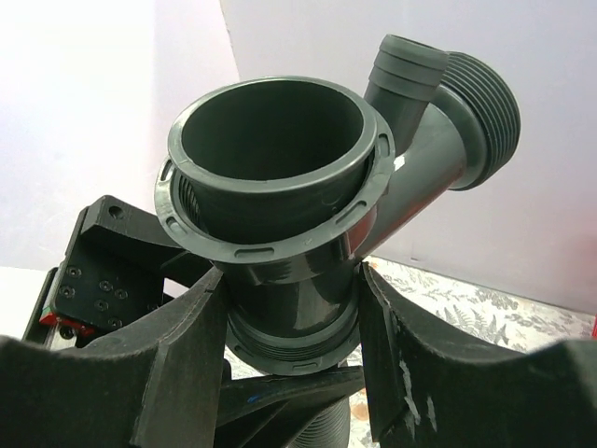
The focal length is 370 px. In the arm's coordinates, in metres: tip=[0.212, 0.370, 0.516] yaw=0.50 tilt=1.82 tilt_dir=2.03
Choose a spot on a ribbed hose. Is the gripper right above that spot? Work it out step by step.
Ribbed hose: pixel (328, 431)
Spot straight below the gripper: (328, 405)
Offset right in the image ≈ -0.003 m
Offset up in the image ≈ -0.008 m
Image right, in the arm's axes = (cos(yaw), sin(yaw)) = (cos(0.50), sin(0.50)) = (0.878, 0.479)
Image up, in the arm's axes = (-sin(yaw), cos(yaw)) = (-0.479, 0.878)
Move = offset right * image right + offset up * image up = -0.003 * (0.878, 0.479) + (-0.008) * (-0.479, 0.878) = (0.001, -0.008) m
Target = tip + move = (0.212, 0.370) + (0.001, -0.008) = (0.213, 0.362) m
Distance to move = sqrt(0.001^2 + (-0.008)^2) = 0.008 m
Lined up (within 0.02 m)? 0.008 < 0.02, so yes
